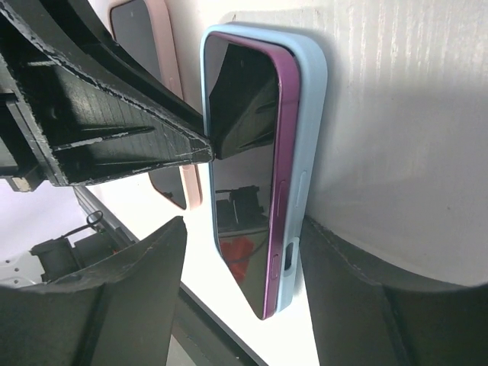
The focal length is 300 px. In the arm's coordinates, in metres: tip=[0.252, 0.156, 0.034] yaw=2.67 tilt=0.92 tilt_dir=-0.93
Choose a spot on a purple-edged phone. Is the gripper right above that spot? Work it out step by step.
Purple-edged phone: pixel (252, 76)
Going straight down, the gripper lands at: (277, 203)
Gap right in the picture ≈ 0.001 m
Gap up in the picture ≈ 0.069 m
Picture right, in the arm's axes = (cos(yaw), sin(yaw)) = (cos(2.67), sin(2.67)) = (-0.891, 0.454)
Picture up, in the arm's axes = (-sin(yaw), cos(yaw)) = (-0.454, -0.891)
Move = gap right * picture right + gap up * picture up = 0.001 * (-0.891, 0.454) + 0.069 * (-0.454, -0.891) = (-0.032, -0.061) m
New position = tip + move = (0.252, 0.156) + (-0.032, -0.061) = (0.220, 0.095) m
Length of the move = sqrt((-0.032)^2 + (-0.061)^2) = 0.069 m
Lined up (within 0.02 m)? 0.069 >= 0.02, so no
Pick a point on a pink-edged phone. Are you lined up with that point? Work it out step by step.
Pink-edged phone: pixel (138, 23)
Going straight down, the gripper lands at: (277, 203)
Gap right in the picture ≈ -0.109 m
Gap up in the picture ≈ 0.087 m
Picture right, in the arm's axes = (cos(yaw), sin(yaw)) = (cos(2.67), sin(2.67)) = (-0.891, 0.454)
Picture up, in the arm's axes = (-sin(yaw), cos(yaw)) = (-0.454, -0.891)
Move = gap right * picture right + gap up * picture up = -0.109 * (-0.891, 0.454) + 0.087 * (-0.454, -0.891) = (0.058, -0.127) m
New position = tip + move = (0.252, 0.156) + (0.058, -0.127) = (0.310, 0.029) m
Length of the move = sqrt(0.058^2 + (-0.127)^2) = 0.140 m
Lined up (within 0.02 m)? 0.140 >= 0.02, so no
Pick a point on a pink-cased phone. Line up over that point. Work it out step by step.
Pink-cased phone: pixel (284, 61)
Going straight down, the gripper lands at: (277, 203)
Gap right in the picture ≈ 0.017 m
Gap up in the picture ≈ 0.076 m
Picture right, in the arm's axes = (cos(yaw), sin(yaw)) = (cos(2.67), sin(2.67)) = (-0.891, 0.454)
Picture up, in the arm's axes = (-sin(yaw), cos(yaw)) = (-0.454, -0.891)
Move = gap right * picture right + gap up * picture up = 0.017 * (-0.891, 0.454) + 0.076 * (-0.454, -0.891) = (-0.050, -0.060) m
New position = tip + move = (0.252, 0.156) + (-0.050, -0.060) = (0.202, 0.096) m
Length of the move = sqrt((-0.050)^2 + (-0.060)^2) = 0.078 m
Already lined up (within 0.02 m)? 0.078 >= 0.02, so no
